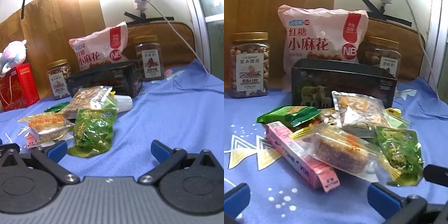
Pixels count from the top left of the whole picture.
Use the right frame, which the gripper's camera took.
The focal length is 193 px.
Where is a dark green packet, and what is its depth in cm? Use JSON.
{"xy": [290, 115], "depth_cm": 27.7}
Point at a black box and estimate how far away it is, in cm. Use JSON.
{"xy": [342, 84], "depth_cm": 34.9}
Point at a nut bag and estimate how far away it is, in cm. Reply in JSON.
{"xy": [358, 111], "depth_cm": 28.3}
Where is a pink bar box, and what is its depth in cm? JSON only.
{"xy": [301, 156], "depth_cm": 21.0}
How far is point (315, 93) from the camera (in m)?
0.36
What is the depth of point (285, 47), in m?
0.45
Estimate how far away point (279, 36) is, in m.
0.47
